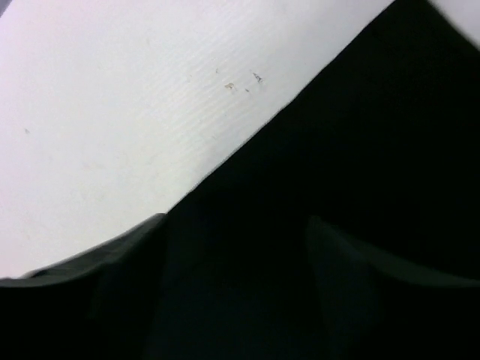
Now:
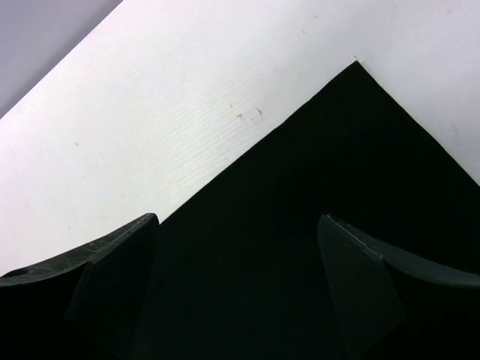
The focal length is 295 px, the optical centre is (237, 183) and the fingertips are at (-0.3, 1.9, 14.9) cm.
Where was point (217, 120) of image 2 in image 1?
[198, 93]
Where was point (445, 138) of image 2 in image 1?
out of view
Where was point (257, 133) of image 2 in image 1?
[255, 111]
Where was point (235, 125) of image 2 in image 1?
[223, 100]
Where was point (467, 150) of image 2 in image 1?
out of view
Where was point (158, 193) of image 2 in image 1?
[127, 198]
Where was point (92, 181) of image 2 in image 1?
[48, 178]
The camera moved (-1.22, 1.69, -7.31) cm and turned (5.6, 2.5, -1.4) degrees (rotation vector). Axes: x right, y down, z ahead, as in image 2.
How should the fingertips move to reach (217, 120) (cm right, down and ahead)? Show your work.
Same point in image 1: (198, 93)
Lens distortion: small
Without the rotation = (198, 93) rotated by (-5.6, -2.5, 1.4) degrees = (188, 122)
Shift in x = 188 - 217 = -29 px
Pixels from centre = 188 - 237 = -49 px
Depth = (focal length * move right - pixels from centre * move ahead) / shift = (295 * (-1.22) - (-49) * (-7.31)) / (-29) = (-359.9 - 358.19) / (-29) = -718.09 / (-29) = 24.8 cm
Right of the camera = (x - centre x) * depth / focal length = (217 - 237) * 24.8 / 295 = -1.7 cm
Down from the camera = (y - centre y) * depth / focal length = (120 - 183) * 24.8 / 295 = -5.3 cm
From the fingertips = (right, down, depth) - fingertips = (-1.7, -5.3, 24.8) - (-0.3, 1.9, 14.9) = (-1.4, -7.2, 9.9) cm
Between the fingers? no
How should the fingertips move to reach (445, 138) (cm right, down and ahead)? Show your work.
Same point in image 1: out of view, so can't triangulate
Depth ~ 18.8 cm
Right of the camera ~ 13.5 cm
Down from the camera ~ -2.9 cm
From the fingertips = (right, down, depth) - fingertips = (13.5, -2.9, 18.8) - (-0.3, 1.9, 14.9) = (13.8, -4.8, 3.9) cm
Between the fingers? no
